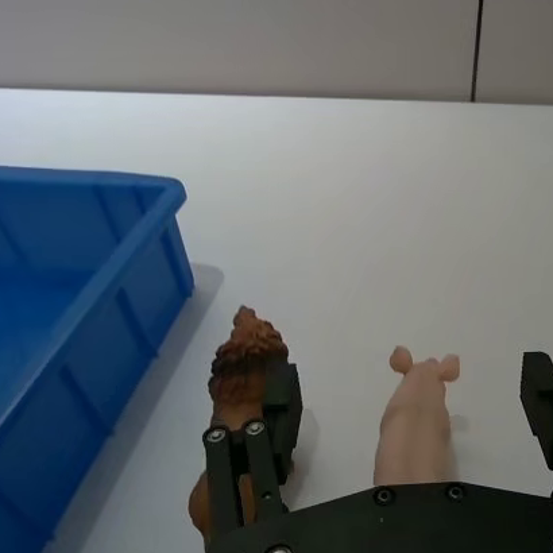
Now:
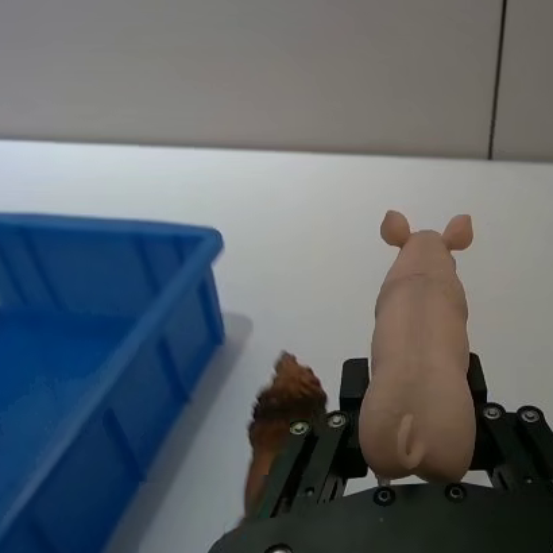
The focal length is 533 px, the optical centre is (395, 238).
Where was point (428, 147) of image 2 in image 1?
[408, 90]
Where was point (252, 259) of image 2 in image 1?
[224, 209]
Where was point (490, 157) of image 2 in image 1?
[473, 98]
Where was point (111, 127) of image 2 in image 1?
[76, 71]
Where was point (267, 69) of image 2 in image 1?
[237, 7]
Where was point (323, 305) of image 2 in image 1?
[295, 255]
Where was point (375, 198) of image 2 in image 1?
[353, 144]
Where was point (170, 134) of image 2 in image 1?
[139, 78]
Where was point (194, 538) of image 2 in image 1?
[162, 490]
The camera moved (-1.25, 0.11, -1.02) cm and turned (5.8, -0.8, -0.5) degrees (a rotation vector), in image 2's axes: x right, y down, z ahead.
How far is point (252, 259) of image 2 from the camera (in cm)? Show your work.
Same point in image 1: (224, 209)
Lens distortion: small
Without the rotation = (224, 209) rotated by (-5.8, 0.8, 0.5) degrees = (232, 262)
Disparity in x = 232 − 252 = -20 px
Pixels from centre = 232 − 395 = -163 px
Depth = (focal length × move right − pixels from centre × move ahead) / disparity = (533 × (-1.25) − (-163) × (-1.02)) / (-20) = (-666.25 − 166.26) / (-20) = -832.51 / (-20) = 41.6 cm
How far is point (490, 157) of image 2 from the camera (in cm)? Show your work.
Same point in image 1: (473, 98)
Lens distortion: small
Without the rotation = (473, 98) rotated by (-5.8, 0.8, 0.5) degrees = (480, 155)
Disparity in x = 480 − 490 = -10 px
Pixels from centre = 480 − 395 = 85 px
Depth = (focal length × move right − pixels from centre × move ahead) / disparity = (533 × (-1.25) − 85 × (-1.02)) / (-10) = (-666.25 − (-86.7)) / (-10) = -579.55 / (-10) = 58.0 cm
